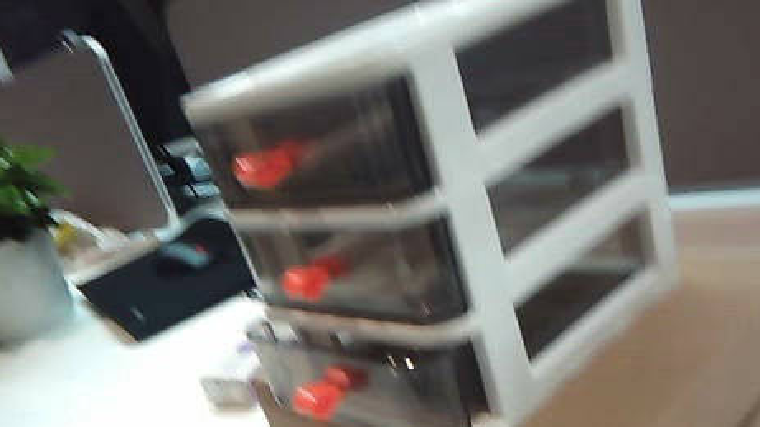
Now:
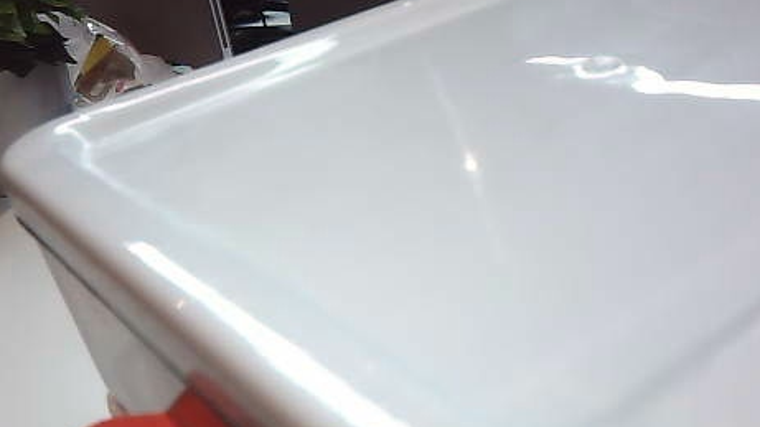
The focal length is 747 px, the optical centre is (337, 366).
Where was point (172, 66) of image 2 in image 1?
[125, 235]
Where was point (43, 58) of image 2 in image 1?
[39, 224]
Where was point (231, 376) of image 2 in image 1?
[318, 76]
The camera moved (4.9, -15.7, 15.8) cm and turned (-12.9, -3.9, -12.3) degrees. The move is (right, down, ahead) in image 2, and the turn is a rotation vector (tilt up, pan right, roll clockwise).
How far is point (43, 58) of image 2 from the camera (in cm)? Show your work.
Same point in image 1: (39, 224)
Lens distortion: small
With the camera's turn undone = (39, 224) rotated by (12.9, 3.9, 12.3) degrees = (132, -15)
Disparity in x = 132 - 43 = 89 px
Pixels from centre = 132 - 337 = -205 px
Depth = (focal length * move right - pixels from centre * move ahead) / disparity = (747 * 4.9 - (-205) * 15.8) / 89 = (3660.3 - (-3239)) / 89 = 6899.3 / 89 = 77.5 cm
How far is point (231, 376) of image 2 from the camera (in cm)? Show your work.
Same point in image 1: (318, 76)
Lens distortion: small
With the camera's turn undone = (318, 76) rotated by (12.9, 3.9, 12.3) degrees = (459, -131)
Disparity in y = -131 - 376 = -507 px
Pixels from centre = -131 - 366 = -497 px
Depth = (focal length * move down - pixels from centre * move ahead) / disparity = (747 * (-15.7) - (-497) * 15.8) / (-507) = (-11727.9 - (-7852.6)) / (-507) = -3875.3 / (-507) = 7.6 cm
